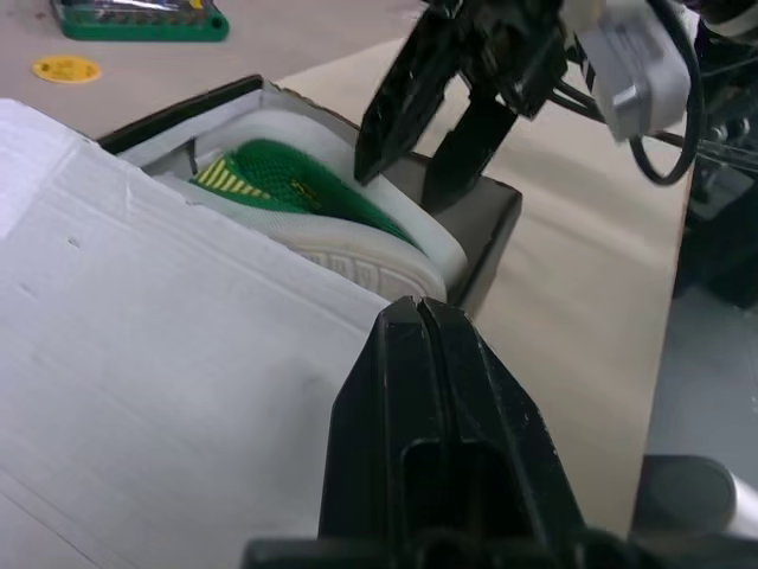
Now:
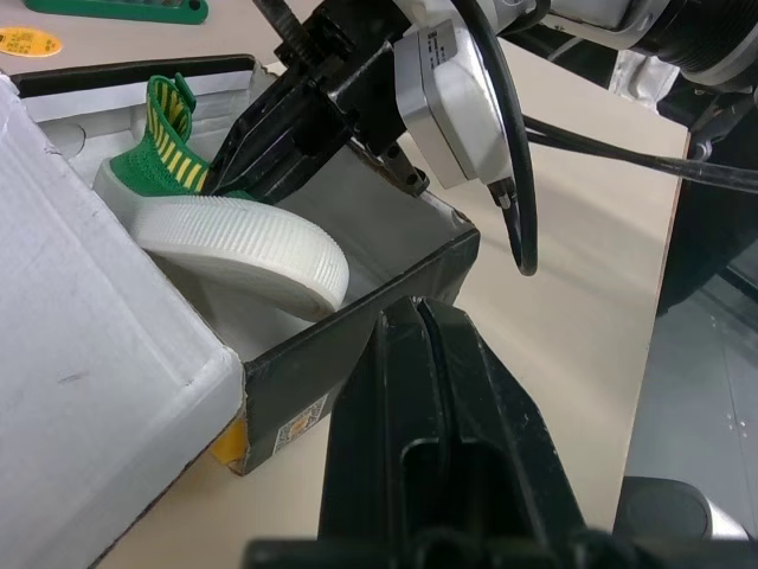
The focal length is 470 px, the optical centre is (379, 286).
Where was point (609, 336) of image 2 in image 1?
[627, 320]
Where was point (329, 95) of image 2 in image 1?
moved
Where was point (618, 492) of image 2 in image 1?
[641, 463]
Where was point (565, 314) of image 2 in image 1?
[584, 302]
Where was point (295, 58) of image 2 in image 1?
moved
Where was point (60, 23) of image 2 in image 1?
[97, 49]
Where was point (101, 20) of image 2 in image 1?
[132, 44]
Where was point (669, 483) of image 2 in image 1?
[691, 458]
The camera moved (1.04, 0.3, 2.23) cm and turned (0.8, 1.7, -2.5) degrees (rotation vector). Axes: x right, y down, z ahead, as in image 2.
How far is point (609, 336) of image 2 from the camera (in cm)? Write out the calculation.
In image 1: (627, 320)
Lens distortion: small
Without the rotation = (627, 320) rotated by (-0.8, -1.7, 2.5) degrees = (608, 336)
Disparity in x = 608 - 609 = -1 px, too small to triangulate
Estimated depth ≈ 29.2 cm
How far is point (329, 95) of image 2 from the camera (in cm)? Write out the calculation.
In image 1: it moved, so can't triangulate
Estimated depth ≈ 16.6 cm
